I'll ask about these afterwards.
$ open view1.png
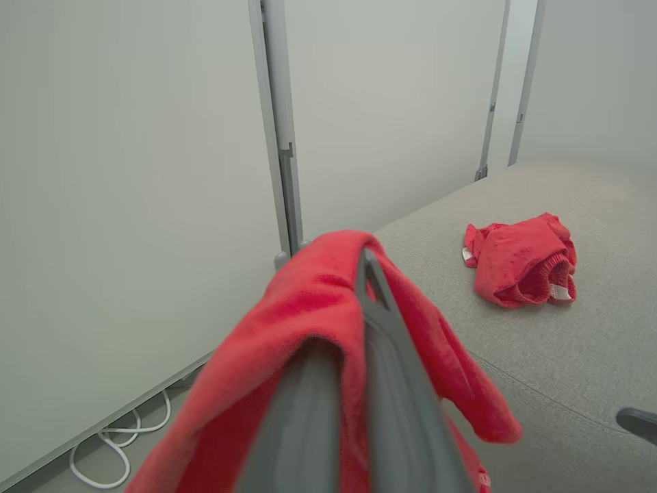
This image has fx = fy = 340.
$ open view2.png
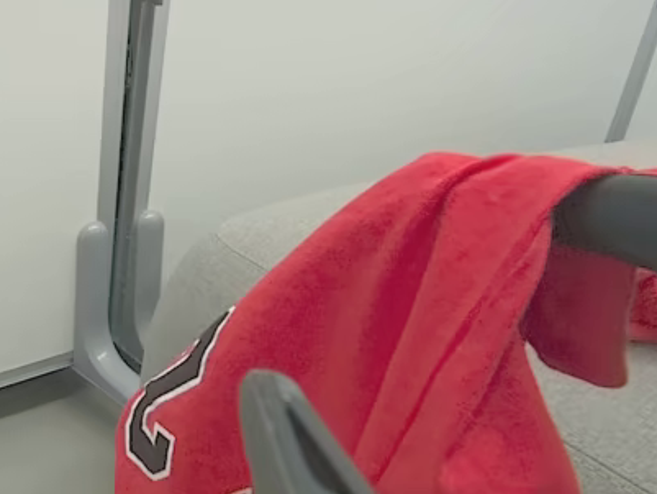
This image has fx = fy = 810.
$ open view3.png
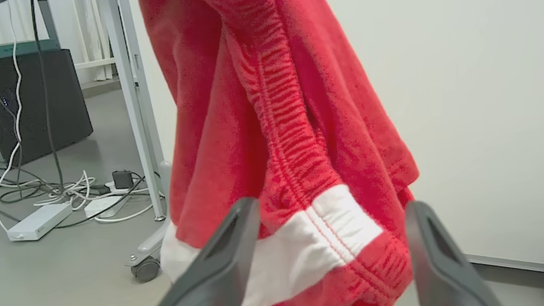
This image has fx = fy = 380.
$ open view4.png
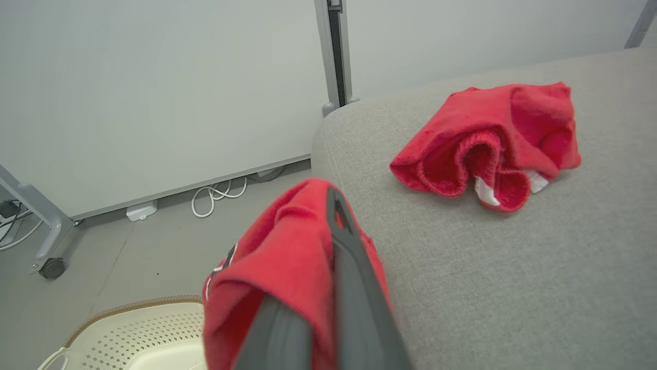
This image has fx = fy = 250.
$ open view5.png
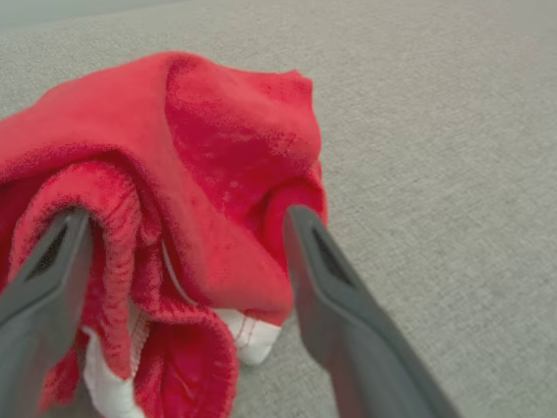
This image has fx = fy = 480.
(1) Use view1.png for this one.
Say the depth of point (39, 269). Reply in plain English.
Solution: Estimated at 53.1 cm.
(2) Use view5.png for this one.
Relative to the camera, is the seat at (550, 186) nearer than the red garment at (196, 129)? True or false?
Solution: False
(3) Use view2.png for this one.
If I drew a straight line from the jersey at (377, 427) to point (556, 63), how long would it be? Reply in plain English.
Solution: About 132.9 cm.
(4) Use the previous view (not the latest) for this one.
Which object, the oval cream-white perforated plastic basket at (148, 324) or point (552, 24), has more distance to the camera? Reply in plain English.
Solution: I think point (552, 24).
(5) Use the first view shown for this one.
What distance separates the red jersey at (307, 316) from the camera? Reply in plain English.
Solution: Estimated at 7.8 cm.
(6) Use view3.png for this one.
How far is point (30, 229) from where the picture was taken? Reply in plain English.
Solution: 121.5 cm, roughly.
